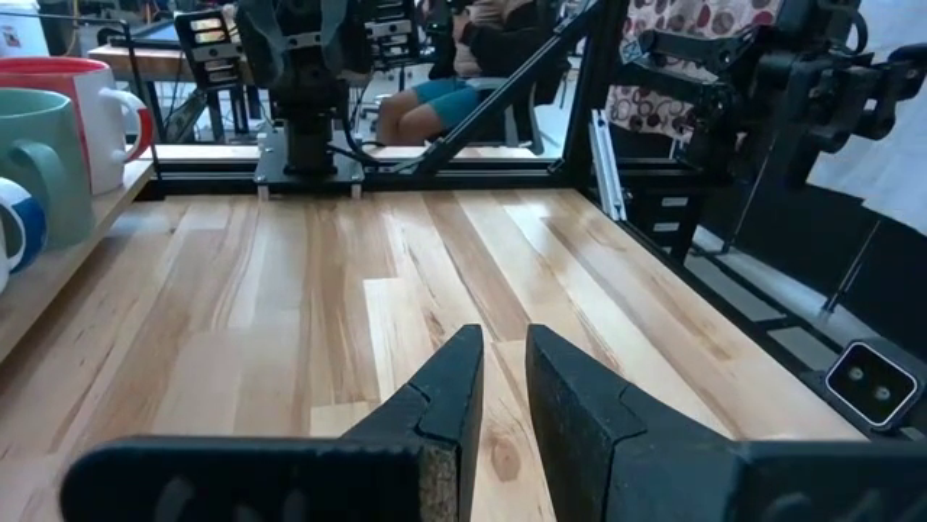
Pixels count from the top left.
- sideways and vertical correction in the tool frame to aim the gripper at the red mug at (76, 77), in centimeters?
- left by 32.0 centimeters and up by 6.9 centimeters
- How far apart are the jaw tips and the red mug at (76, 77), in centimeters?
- 44.2 centimeters
